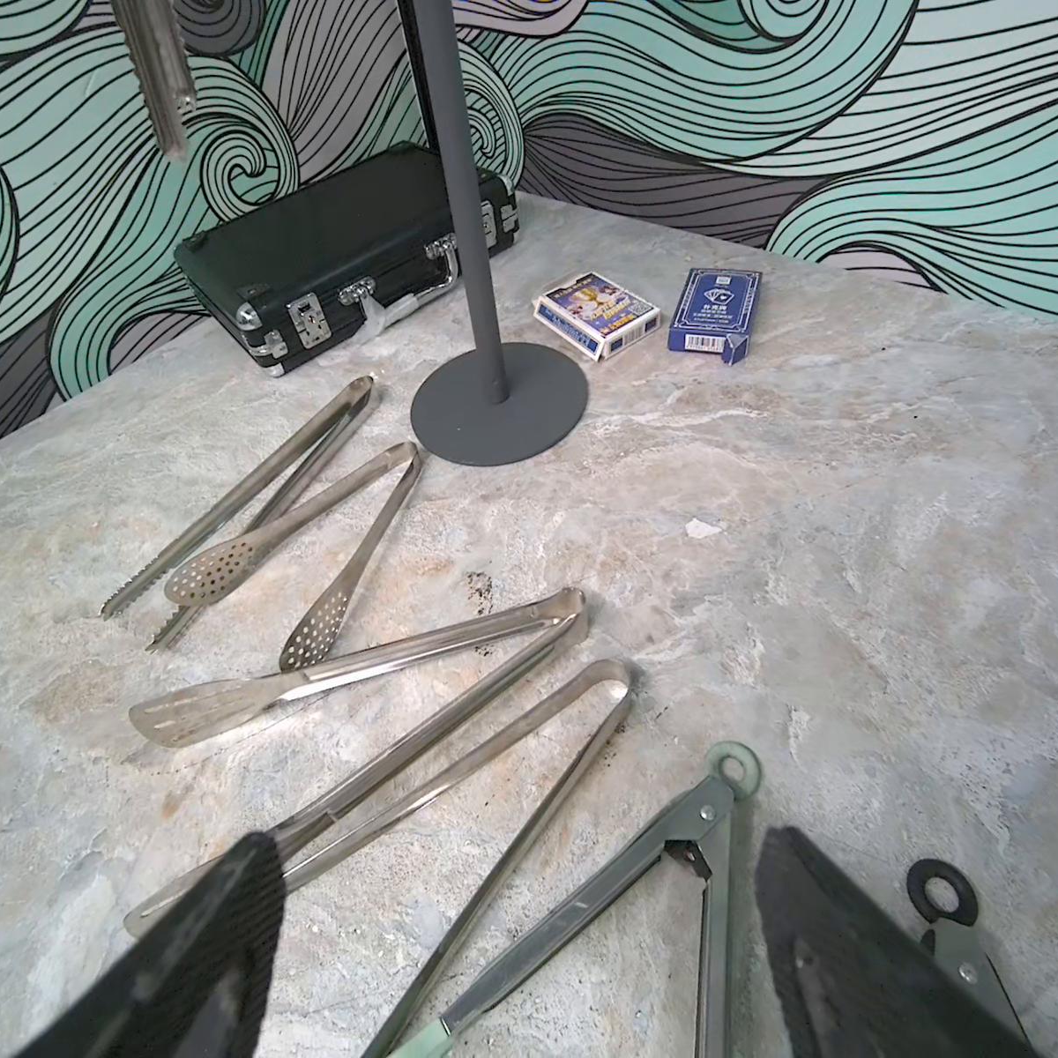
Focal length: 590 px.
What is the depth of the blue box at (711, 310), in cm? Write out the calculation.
Real size ~ 6.1 cm
Edges: (678, 303), (752, 319)
Apparent size = sqrt((752 - 678)**2 + (319 - 303)**2) = 76 px
Distance from the camera = focal length * real size / apparent size = 590 * 6.1 / 76 = 47.4 cm
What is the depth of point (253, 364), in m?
0.58
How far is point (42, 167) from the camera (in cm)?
53.8
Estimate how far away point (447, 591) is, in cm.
37.5
